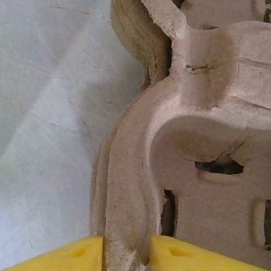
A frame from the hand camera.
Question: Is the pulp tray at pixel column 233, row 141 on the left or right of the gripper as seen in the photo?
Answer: right

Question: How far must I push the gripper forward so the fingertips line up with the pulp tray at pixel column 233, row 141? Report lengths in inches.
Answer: 1.7 in

